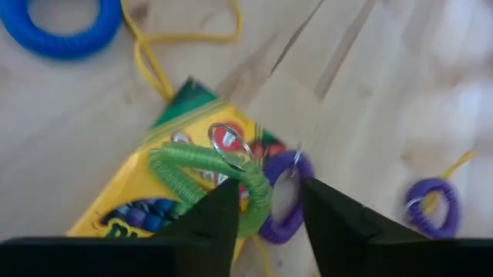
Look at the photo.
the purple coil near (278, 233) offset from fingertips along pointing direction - 18 mm
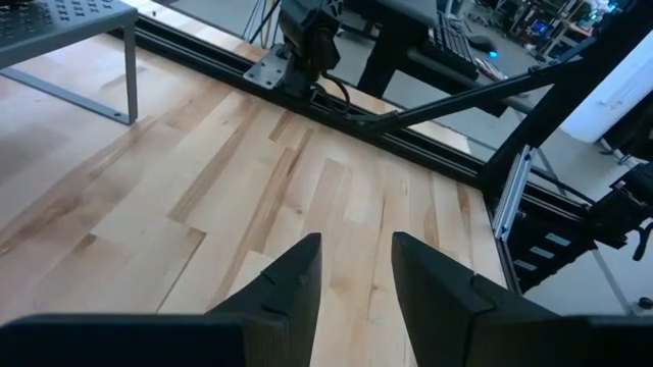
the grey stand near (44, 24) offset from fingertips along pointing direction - 174 mm
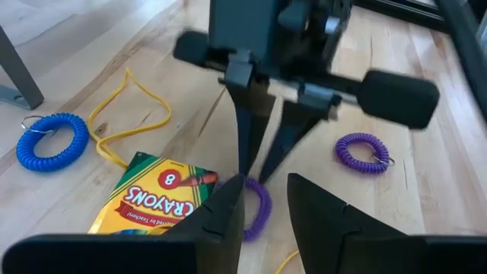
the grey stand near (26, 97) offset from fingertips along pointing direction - 114 mm
